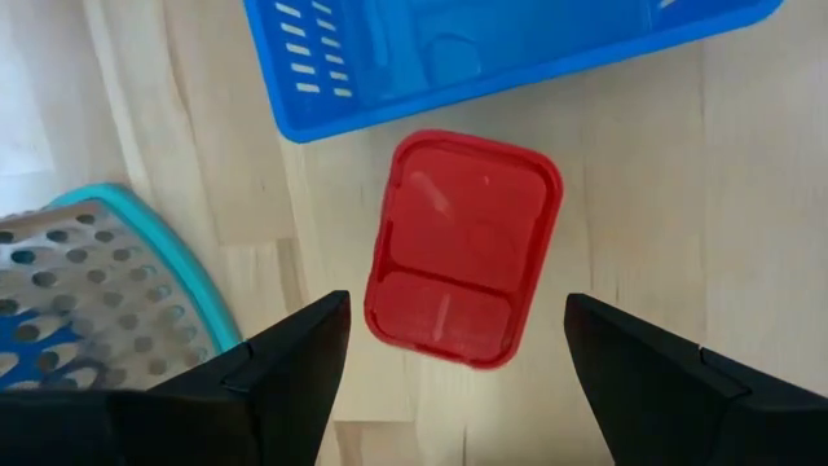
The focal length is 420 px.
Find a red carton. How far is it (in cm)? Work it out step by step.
Position in the image: (462, 245)
Edge pixels: (429, 354), (488, 140)
Apparent size = √((488 - 429)² + (354 - 140)²) = 222 px
True size ≈ 6.4 cm
Depth = focal length × true size / apparent size = 420 × 6.4 / 222 = 12.1 cm
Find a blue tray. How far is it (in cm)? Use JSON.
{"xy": [518, 52], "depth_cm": 17.7}
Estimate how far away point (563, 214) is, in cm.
18.8
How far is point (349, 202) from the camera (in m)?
0.207
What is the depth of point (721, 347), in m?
0.187
